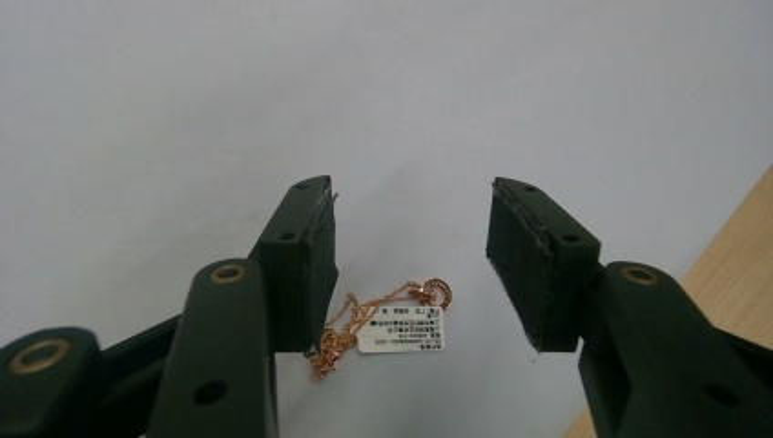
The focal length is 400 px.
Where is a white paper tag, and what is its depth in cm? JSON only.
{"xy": [403, 329], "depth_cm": 13.9}
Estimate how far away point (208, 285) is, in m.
0.072
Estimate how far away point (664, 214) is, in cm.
17.2
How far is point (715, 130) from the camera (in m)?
0.194
